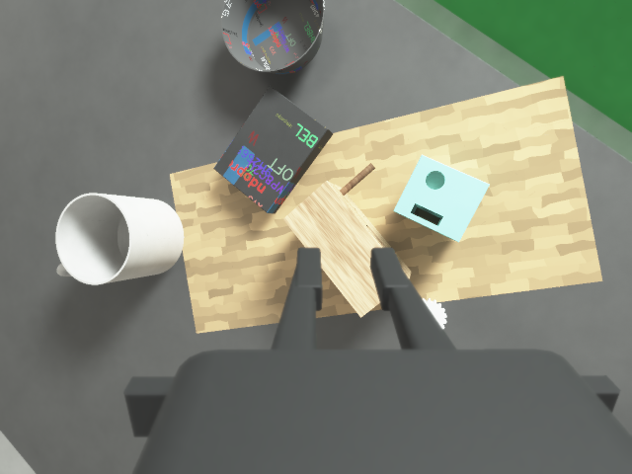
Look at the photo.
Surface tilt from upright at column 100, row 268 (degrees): 0
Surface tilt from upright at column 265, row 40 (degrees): 90
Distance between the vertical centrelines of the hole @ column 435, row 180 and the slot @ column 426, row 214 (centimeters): 3.2
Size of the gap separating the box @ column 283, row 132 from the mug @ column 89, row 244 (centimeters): 8.5
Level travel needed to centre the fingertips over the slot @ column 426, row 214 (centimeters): 4.2
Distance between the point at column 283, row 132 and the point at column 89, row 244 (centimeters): 27.5
